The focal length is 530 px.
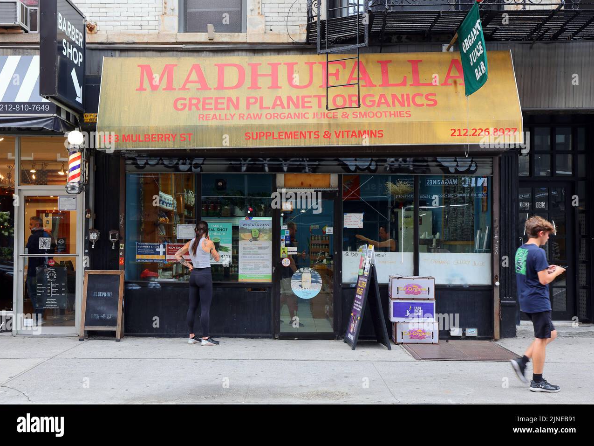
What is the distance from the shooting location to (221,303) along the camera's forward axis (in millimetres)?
8670

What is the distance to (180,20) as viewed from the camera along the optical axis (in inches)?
353

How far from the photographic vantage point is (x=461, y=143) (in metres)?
7.85

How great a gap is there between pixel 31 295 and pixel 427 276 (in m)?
6.69

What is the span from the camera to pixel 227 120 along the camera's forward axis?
795 centimetres

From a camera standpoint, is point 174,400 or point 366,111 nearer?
point 174,400

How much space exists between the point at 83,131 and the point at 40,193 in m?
1.33

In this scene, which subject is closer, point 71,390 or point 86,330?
point 71,390

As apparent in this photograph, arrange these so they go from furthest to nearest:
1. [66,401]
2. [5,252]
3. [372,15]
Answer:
[5,252]
[372,15]
[66,401]

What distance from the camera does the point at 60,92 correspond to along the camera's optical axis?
7507 mm

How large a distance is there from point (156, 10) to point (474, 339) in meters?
7.56

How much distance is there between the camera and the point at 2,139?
899 centimetres

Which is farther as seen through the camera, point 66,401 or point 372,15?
point 372,15

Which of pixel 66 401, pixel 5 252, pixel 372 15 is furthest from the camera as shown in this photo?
pixel 5 252

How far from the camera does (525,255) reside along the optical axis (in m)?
5.89

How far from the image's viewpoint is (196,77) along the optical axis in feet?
27.1

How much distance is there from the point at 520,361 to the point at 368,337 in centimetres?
290

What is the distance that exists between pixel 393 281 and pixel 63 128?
5643 millimetres

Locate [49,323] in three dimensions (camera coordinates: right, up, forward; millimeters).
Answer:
(-4228, -1708, 8979)

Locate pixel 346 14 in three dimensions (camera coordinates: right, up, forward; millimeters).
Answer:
(796, 3361, 8478)

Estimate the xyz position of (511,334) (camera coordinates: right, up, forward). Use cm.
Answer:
(351, -183, 861)

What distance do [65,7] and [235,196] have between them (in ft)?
12.3

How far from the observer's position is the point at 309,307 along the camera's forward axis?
8711mm
